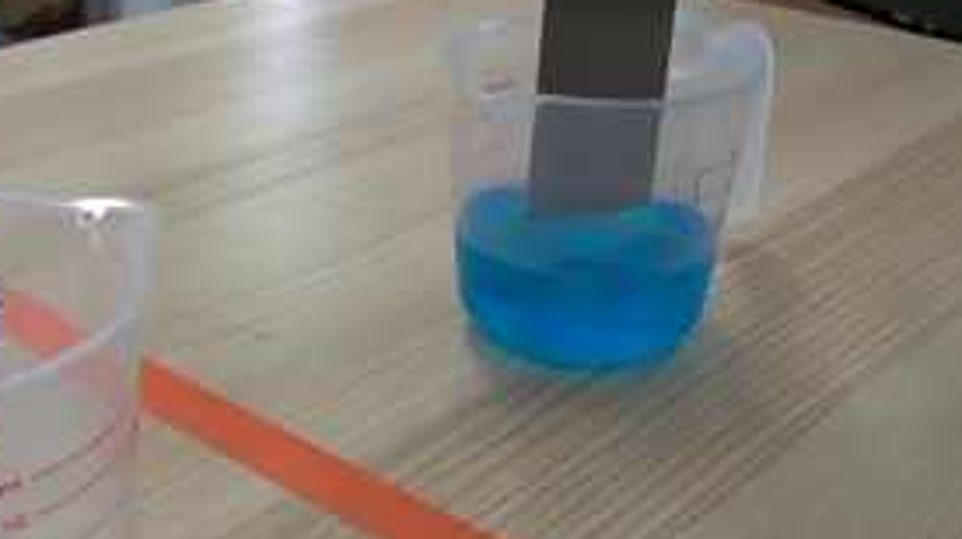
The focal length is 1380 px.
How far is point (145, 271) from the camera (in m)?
0.250
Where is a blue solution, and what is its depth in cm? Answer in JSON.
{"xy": [592, 292], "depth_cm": 38.7}
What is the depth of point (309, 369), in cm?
40.3
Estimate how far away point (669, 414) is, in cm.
38.6
